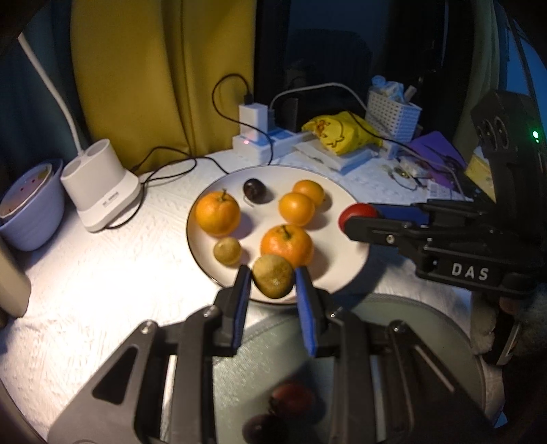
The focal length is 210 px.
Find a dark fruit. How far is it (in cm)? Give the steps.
Location: (253, 188)
Edges: (244, 183), (264, 198)
Apparent size = √((264 - 244)² + (198 - 183)²) = 25 px
True size ≈ 2.8 cm
Distance from the camera = focal length × true size / apparent size = 210 × 2.8 / 25 = 23.5 cm
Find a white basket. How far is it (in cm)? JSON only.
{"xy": [399, 118], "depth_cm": 32.7}
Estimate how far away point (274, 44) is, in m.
0.283
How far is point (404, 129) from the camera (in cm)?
35.4
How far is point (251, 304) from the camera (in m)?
0.163
